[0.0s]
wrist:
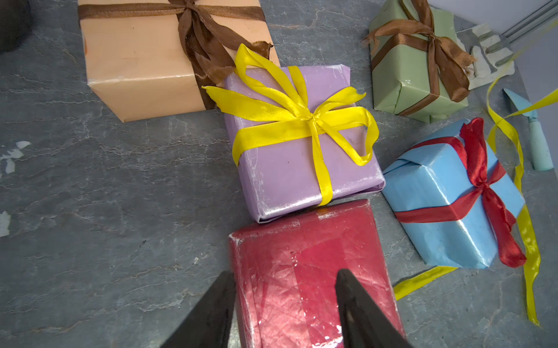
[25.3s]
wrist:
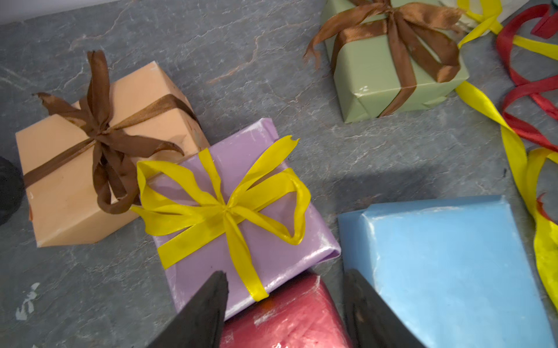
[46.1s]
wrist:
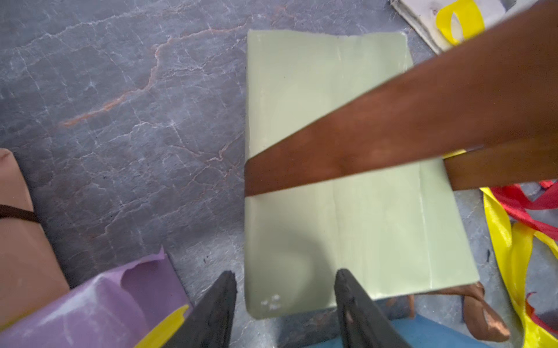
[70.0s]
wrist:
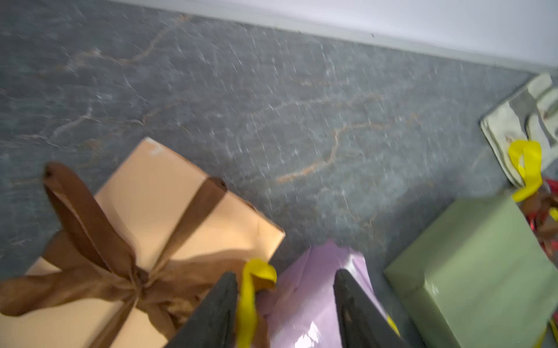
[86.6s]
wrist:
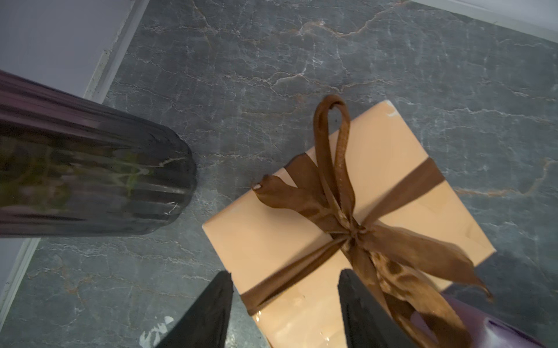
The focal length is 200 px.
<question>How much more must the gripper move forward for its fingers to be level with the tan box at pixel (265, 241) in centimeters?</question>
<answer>4.3 cm.</answer>
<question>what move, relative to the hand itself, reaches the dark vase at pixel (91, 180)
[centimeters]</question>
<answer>11.4 cm to the left, 3.1 cm up and 3.9 cm forward.</answer>
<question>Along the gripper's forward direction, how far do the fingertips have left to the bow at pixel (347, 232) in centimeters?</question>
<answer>4.0 cm.</answer>
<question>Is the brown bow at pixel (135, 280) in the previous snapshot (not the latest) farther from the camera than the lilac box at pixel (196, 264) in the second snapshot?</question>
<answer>No.</answer>
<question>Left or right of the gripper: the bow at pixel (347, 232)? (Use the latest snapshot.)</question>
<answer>Right.</answer>
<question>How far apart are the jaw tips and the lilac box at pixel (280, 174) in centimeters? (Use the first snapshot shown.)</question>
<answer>8.7 cm.</answer>
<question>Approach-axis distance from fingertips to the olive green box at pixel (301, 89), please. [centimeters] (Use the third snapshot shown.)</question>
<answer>6.4 cm.</answer>
